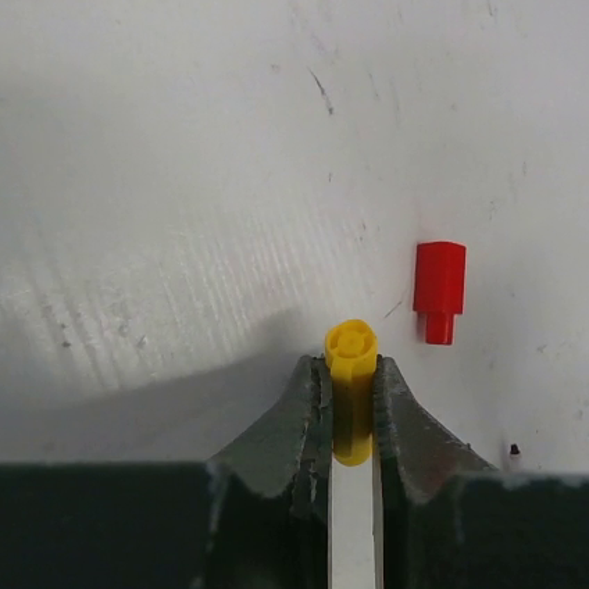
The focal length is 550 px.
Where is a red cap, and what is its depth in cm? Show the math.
Location: (441, 259)
Edge pixels: (437, 344), (441, 242)
Apparent size = sqrt((441 - 437)**2 + (344 - 242)**2) = 102 px
Physical size ~ 3.3 cm
Distance from the camera = focal length * physical size / apparent size = 550 * 3.3 / 102 = 17.8 cm
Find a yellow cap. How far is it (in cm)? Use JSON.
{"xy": [350, 345], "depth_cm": 12.6}
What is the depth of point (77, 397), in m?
0.112
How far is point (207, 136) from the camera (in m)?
0.133
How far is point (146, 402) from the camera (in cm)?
12.2
